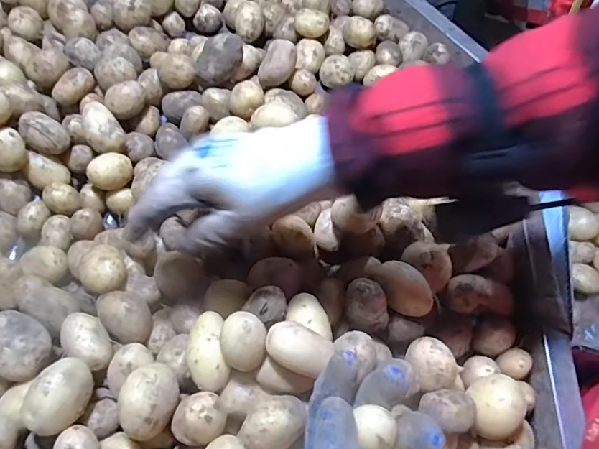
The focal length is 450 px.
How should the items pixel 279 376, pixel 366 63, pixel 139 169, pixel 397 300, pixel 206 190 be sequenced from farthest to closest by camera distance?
1. pixel 366 63
2. pixel 139 169
3. pixel 397 300
4. pixel 279 376
5. pixel 206 190

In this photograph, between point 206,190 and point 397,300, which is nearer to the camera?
point 206,190

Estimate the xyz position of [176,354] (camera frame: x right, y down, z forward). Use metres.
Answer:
(-0.106, 0.112, 0.387)

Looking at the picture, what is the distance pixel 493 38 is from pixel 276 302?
4.584 feet

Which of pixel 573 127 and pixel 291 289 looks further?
pixel 291 289

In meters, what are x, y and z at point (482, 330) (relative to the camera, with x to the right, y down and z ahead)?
(0.183, 0.107, 0.461)

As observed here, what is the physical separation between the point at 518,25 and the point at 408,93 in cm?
141.2

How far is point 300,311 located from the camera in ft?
1.27

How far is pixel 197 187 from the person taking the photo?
0.31 m

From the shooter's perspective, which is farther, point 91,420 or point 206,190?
point 91,420

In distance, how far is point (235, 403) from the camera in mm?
368

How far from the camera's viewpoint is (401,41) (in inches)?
26.00

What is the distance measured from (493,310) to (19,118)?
556mm

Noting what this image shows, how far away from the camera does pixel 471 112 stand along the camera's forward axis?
0.915ft

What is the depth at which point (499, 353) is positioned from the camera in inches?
17.66

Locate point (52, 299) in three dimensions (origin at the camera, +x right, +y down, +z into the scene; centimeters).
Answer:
(-22.8, 6.9, 41.2)

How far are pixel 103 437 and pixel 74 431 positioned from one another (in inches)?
1.22

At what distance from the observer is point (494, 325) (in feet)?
1.51

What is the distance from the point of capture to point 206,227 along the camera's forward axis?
13.16 inches

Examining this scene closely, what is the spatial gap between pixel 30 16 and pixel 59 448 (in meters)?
0.54

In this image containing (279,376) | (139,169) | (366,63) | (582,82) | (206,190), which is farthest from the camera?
(366,63)

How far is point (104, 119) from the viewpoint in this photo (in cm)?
51.0

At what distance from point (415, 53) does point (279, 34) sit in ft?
0.65
